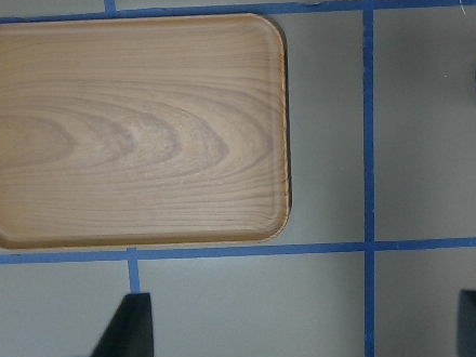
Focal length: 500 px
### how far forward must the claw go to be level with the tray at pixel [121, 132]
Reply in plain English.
Depth-wise, along the approach, the tray at pixel [121, 132] lies in front of the fingers by 33.4 centimetres.

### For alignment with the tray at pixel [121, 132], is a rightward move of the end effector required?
Nope

